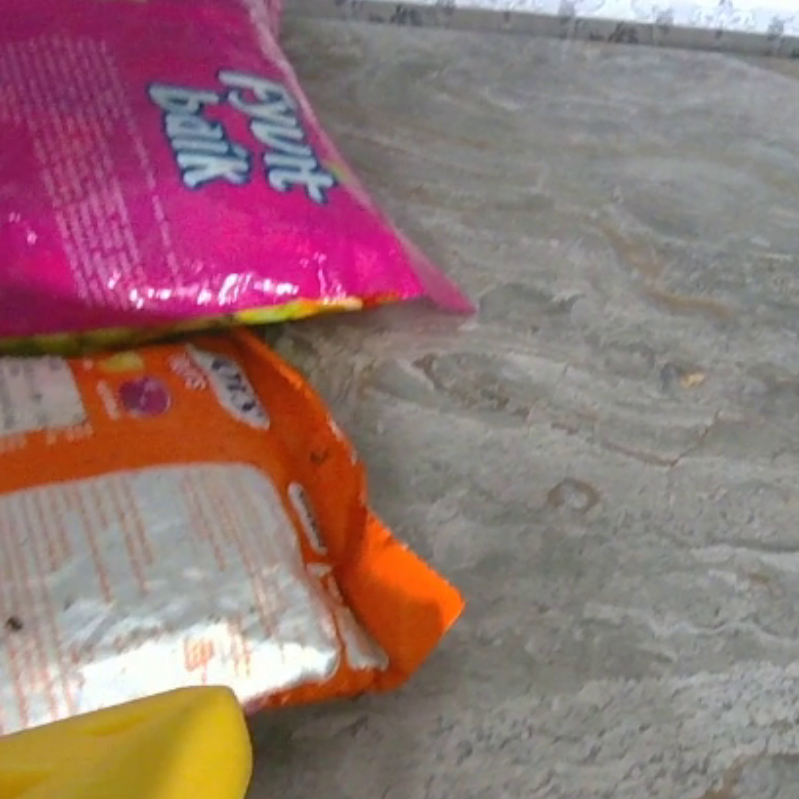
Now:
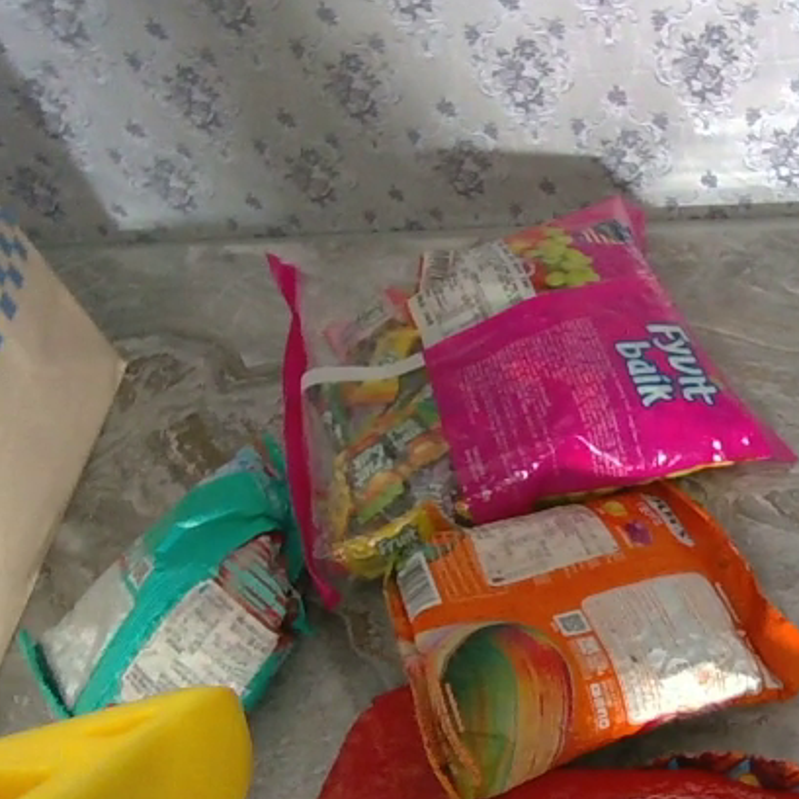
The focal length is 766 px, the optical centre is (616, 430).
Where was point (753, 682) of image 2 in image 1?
[318, 659]
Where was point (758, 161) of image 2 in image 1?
out of view
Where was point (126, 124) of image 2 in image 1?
out of view
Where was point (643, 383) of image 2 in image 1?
[191, 151]
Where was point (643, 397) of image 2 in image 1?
[186, 171]
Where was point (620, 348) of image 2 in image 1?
[156, 94]
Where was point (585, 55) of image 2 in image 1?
out of view
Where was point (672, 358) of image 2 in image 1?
[259, 125]
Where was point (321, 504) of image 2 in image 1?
out of view
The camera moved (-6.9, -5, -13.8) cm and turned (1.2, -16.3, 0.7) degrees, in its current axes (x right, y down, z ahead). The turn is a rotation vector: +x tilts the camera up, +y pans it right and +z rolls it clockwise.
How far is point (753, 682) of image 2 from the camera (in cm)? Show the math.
Match in image 1: (318, 659)
Lens distortion: small
Corrected for the turn = (318, 659) rotated by (-1.2, 16.3, -0.7) degrees = (551, 663)
Shift in x = 551 - 753 = -202 px
Pixels from centre = 551 - 616 = -65 px
Depth = (focal length * move right - pixels from centre * move ahead) / shift = (766 * (-6.9) - (-65) * (-13.8)) / (-202) = (-5285.4 - 897) / (-202) = -6182.4 / (-202) = 30.6 cm
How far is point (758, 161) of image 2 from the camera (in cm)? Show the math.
Match in image 1: out of view, so can't triangulate
Depth: about 51.8 cm
